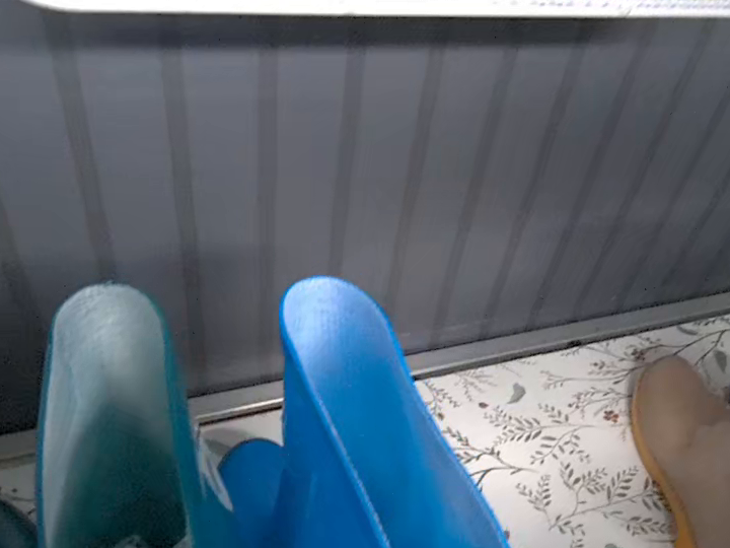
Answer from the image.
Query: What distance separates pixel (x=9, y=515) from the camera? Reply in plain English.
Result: 44.9 centimetres, roughly.
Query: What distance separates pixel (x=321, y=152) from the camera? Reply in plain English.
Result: 49.6 centimetres, roughly.
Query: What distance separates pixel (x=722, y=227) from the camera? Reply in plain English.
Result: 71.8 centimetres, roughly.
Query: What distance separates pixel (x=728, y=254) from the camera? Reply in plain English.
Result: 75.3 centimetres, roughly.
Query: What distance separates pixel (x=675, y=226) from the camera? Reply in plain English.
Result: 68.7 centimetres, roughly.
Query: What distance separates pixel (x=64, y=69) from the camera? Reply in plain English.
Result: 41.0 centimetres, roughly.
